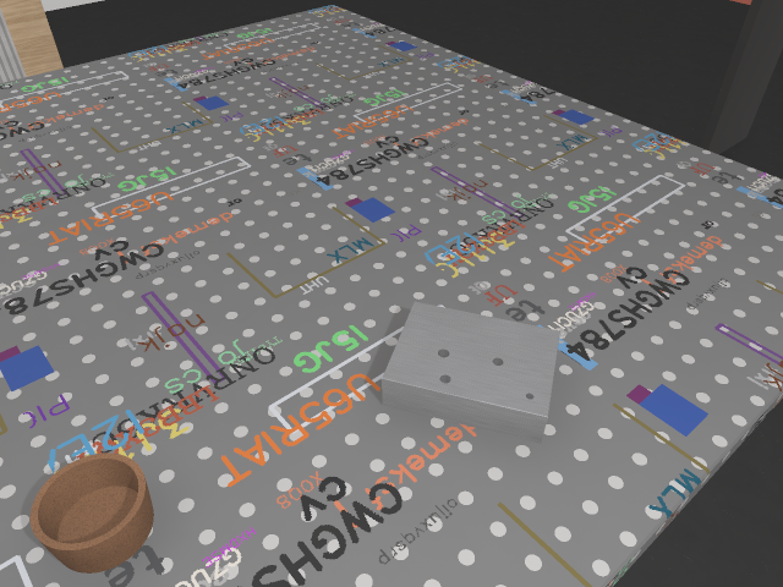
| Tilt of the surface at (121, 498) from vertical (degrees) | 90 |
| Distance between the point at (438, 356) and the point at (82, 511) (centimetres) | 28.3 |
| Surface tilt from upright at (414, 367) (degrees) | 90 |
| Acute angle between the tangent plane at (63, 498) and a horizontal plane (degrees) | 85 |
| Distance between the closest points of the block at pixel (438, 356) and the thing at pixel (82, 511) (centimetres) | 18.3 |
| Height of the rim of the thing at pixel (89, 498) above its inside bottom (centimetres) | 3.0 |
